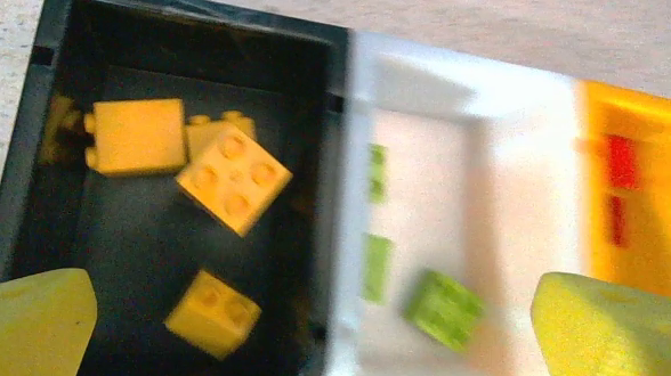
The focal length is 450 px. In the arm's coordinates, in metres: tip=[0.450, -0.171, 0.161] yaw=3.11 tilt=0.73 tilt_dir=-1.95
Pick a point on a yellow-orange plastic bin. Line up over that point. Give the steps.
Yellow-orange plastic bin: pixel (593, 202)
Spot straight below the gripper: (229, 252)
Error right in the image ~ 0.161 m
Error up in the image ~ 0.025 m
Image right, in the arm's axes = (cos(yaw), sin(yaw)) = (cos(3.11), sin(3.11)) = (-1.000, 0.032)
Image up, in the arm's axes = (-sin(yaw), cos(yaw)) = (-0.032, -1.000)
Move = error right * image right + error up * image up = 0.161 * (-1.000, 0.032) + 0.025 * (-0.032, -1.000) = (-0.162, -0.020) m
Target = tip + move = (0.450, -0.171) + (-0.162, -0.020) = (0.288, -0.191) m
Length of the move = sqrt((-0.162)**2 + (-0.020)**2) = 0.163 m
Lined up to begin with (within 0.02 m)? 0.163 >= 0.02, so no
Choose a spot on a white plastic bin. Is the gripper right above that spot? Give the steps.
White plastic bin: pixel (420, 81)
Spot straight below the gripper: (229, 252)
Error right in the image ~ 0.081 m
Error up in the image ~ 0.084 m
Image right, in the arm's axes = (cos(yaw), sin(yaw)) = (cos(3.11), sin(3.11)) = (-1.000, 0.032)
Image up, in the arm's axes = (-sin(yaw), cos(yaw)) = (-0.032, -1.000)
Move = error right * image right + error up * image up = 0.081 * (-1.000, 0.032) + 0.084 * (-0.032, -1.000) = (-0.084, -0.081) m
Target = tip + move = (0.450, -0.171) + (-0.084, -0.081) = (0.366, -0.252) m
Length of the move = sqrt((-0.084)**2 + (-0.081)**2) = 0.117 m
Lined up (within 0.02 m)? 0.117 >= 0.02, so no
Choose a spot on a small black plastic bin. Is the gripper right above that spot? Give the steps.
Small black plastic bin: pixel (186, 13)
Spot straight below the gripper: (229, 252)
Error right in the image ~ -0.029 m
Error up in the image ~ 0.096 m
Image right, in the arm's axes = (cos(yaw), sin(yaw)) = (cos(3.11), sin(3.11)) = (-1.000, 0.032)
Image up, in the arm's axes = (-sin(yaw), cos(yaw)) = (-0.032, -1.000)
Move = error right * image right + error up * image up = -0.029 * (-1.000, 0.032) + 0.096 * (-0.032, -1.000) = (0.026, -0.097) m
Target = tip + move = (0.450, -0.171) + (0.026, -0.097) = (0.476, -0.268) m
Length of the move = sqrt(0.026**2 + (-0.097)**2) = 0.100 m
Lined up (within 0.02 m)? 0.100 >= 0.02, so no
